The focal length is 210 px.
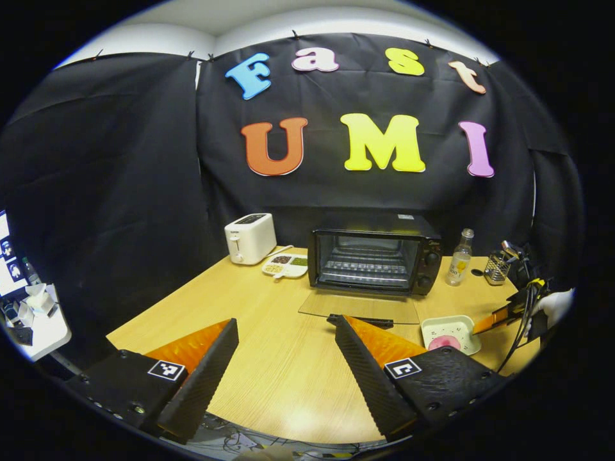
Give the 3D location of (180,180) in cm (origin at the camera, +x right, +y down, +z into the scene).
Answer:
(-51.4, -23.7, 70.2)

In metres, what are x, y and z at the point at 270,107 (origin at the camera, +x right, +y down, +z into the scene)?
(-0.147, -0.606, 0.724)

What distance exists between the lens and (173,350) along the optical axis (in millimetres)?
77

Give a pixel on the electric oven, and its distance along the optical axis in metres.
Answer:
[373,262], 0.562 metres

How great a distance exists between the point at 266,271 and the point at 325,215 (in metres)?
0.347

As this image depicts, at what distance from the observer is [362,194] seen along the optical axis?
75.2 cm

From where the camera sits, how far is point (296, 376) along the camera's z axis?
26.1 cm

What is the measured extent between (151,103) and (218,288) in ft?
2.780

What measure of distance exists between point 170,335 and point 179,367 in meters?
0.412

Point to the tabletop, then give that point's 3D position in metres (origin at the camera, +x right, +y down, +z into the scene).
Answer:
(277, 365), at (-0.047, 0.272, 0.287)

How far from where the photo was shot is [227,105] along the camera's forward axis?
0.714 metres

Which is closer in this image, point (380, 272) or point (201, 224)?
point (380, 272)

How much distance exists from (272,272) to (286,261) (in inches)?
3.14

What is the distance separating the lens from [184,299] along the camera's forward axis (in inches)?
18.23

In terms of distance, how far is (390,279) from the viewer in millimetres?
475

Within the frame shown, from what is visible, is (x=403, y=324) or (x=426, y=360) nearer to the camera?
(x=426, y=360)

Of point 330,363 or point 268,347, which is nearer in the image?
point 330,363

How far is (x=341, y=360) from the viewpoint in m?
0.297

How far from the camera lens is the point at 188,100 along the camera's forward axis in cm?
60.9
